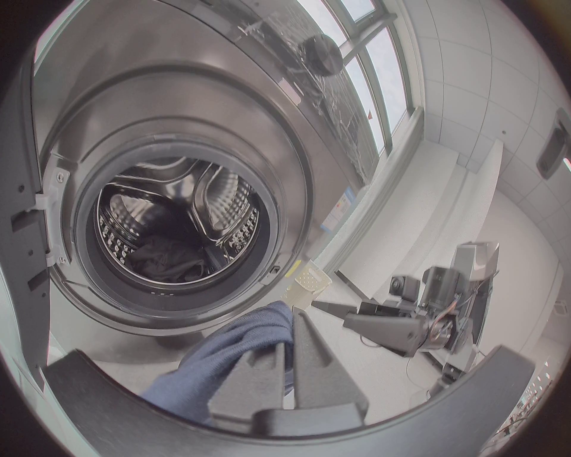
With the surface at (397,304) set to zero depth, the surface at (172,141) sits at -3.2cm.
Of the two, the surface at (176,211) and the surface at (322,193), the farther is the surface at (176,211).
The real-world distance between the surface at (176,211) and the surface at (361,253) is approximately 245.7cm.
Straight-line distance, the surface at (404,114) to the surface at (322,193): 259.1cm.
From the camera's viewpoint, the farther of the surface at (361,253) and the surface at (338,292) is the surface at (361,253).
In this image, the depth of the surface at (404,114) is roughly 153.6cm.
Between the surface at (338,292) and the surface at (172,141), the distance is 207.8cm.
